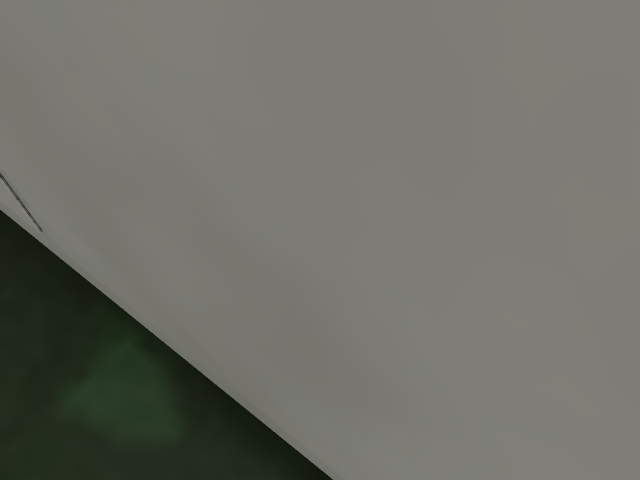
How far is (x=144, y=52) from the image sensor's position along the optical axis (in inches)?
6.97

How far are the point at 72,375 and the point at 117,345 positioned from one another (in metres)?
0.108

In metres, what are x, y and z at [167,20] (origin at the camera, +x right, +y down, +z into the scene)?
(-0.041, -0.058, 0.156)

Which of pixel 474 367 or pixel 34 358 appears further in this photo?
pixel 34 358

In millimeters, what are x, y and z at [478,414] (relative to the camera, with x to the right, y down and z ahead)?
(60, 67, 222)

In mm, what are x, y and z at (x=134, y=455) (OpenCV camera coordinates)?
(-380, 441, 1194)

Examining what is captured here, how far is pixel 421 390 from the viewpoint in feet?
0.796

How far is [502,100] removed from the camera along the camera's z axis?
105 mm

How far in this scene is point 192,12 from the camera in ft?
0.477

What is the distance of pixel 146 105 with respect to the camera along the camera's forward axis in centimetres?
20.5

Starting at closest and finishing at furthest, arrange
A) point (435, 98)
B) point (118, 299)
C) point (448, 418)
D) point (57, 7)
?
point (435, 98) → point (57, 7) → point (448, 418) → point (118, 299)

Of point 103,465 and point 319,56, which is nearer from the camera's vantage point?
point 319,56

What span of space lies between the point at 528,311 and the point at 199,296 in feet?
0.854

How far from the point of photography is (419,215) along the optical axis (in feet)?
0.487

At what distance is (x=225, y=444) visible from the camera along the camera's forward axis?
1.221 meters

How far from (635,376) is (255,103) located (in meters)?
0.118

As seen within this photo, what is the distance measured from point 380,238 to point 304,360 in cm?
17.3

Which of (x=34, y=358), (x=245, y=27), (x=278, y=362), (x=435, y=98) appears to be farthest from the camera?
(x=34, y=358)

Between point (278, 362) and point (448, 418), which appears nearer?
point (448, 418)

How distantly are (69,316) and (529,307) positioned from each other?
4.327 feet

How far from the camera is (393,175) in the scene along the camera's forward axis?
5.62 inches

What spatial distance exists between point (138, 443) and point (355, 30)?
124.4 centimetres

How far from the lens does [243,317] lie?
34.2 cm
